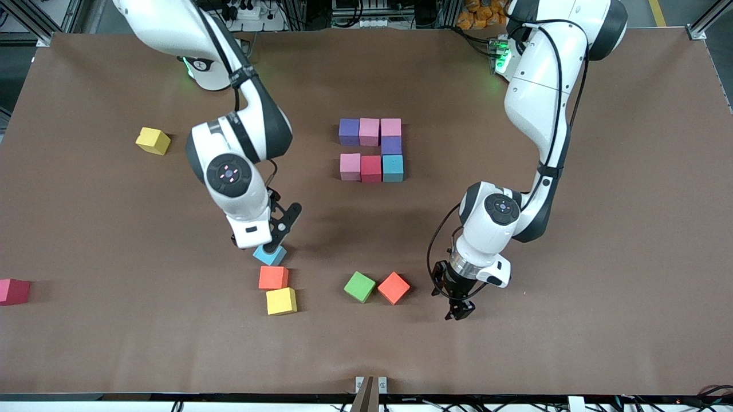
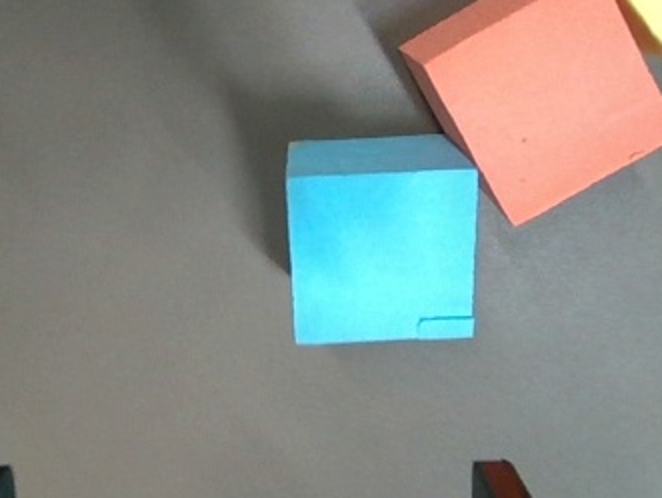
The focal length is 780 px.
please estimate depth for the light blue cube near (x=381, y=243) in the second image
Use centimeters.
roughly 25.6 centimetres
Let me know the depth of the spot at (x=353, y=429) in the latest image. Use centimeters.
roughly 34.5 centimetres
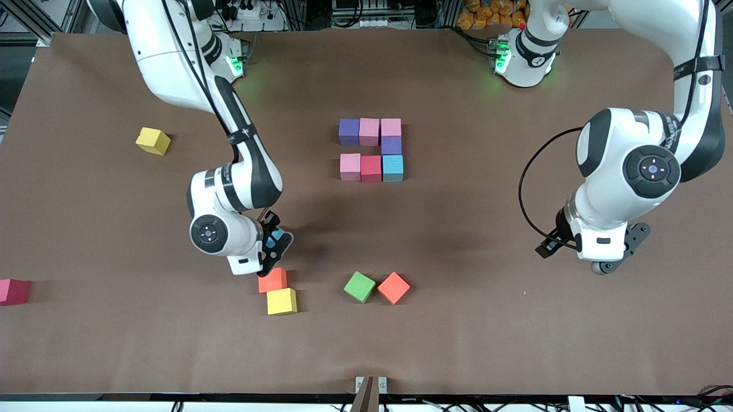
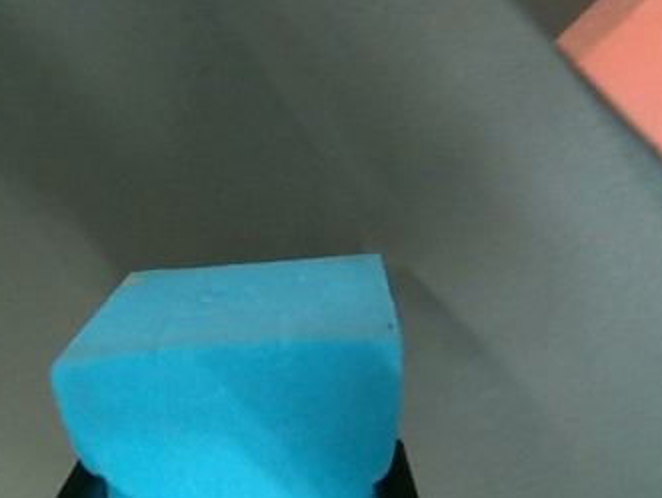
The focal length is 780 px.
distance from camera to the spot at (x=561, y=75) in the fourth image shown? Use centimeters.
roughly 18.3 centimetres
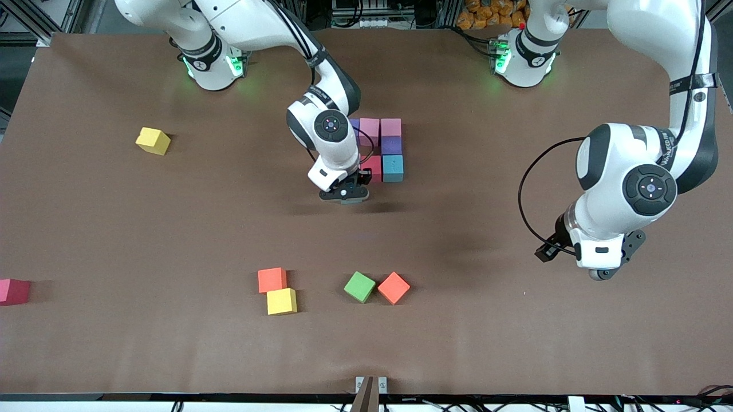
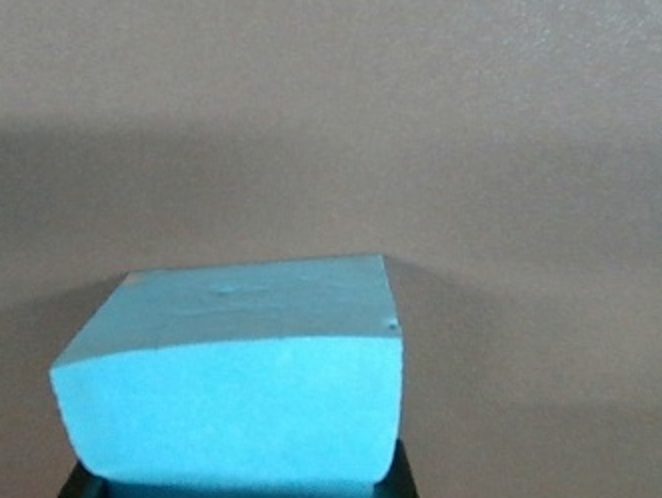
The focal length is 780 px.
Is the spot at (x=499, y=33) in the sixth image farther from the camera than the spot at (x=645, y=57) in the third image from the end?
yep
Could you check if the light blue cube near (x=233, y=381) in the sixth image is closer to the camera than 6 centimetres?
nope
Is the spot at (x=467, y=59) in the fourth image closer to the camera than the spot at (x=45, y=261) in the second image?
yep
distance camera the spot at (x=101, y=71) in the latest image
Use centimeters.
roughly 18.0 centimetres
